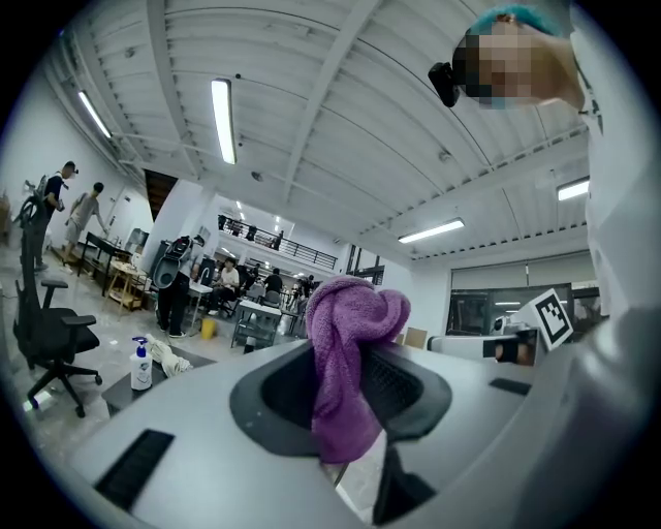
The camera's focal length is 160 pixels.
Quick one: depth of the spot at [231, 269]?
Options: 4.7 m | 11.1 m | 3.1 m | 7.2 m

3.1 m

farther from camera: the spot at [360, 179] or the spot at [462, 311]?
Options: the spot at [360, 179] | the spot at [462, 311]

the spot at [462, 311]

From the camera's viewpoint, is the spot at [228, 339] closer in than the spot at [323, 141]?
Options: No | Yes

No

